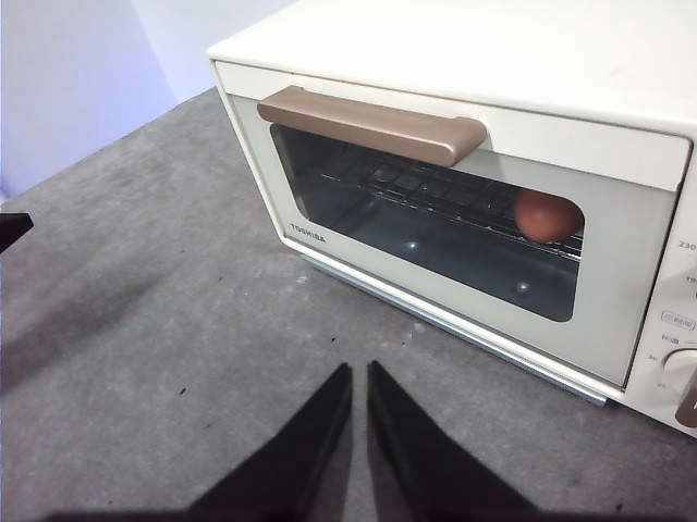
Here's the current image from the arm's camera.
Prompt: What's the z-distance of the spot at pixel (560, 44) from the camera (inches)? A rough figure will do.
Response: 9 in, roughly.

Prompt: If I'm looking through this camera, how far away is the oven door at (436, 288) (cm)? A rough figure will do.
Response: Maybe 34 cm.

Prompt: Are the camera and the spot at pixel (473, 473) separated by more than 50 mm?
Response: Yep

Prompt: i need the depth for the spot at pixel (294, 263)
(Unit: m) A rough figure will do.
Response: Close to 0.47 m.

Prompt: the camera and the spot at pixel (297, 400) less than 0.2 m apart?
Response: Nope

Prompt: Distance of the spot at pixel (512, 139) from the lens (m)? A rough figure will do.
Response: About 0.22 m.

